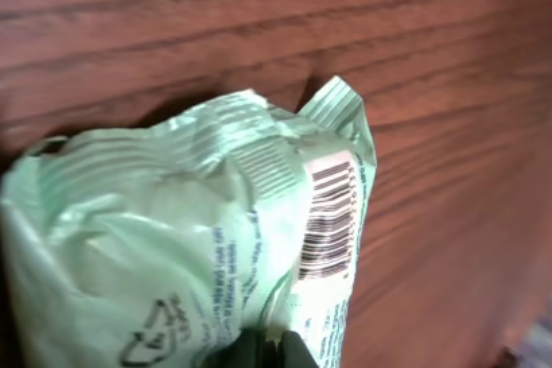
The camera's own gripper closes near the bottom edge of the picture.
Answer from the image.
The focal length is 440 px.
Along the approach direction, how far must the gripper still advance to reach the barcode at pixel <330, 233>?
0.6 cm

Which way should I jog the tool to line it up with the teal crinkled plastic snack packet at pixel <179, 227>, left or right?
Left

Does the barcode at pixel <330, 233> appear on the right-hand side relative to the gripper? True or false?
True

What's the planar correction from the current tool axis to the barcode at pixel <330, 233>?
Right: 1.4 cm and up: 2.6 cm

